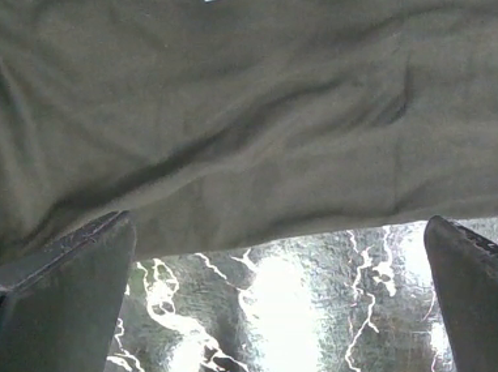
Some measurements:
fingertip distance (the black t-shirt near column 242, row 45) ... 0.095 metres
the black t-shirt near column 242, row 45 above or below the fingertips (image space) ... above
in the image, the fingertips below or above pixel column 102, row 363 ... above
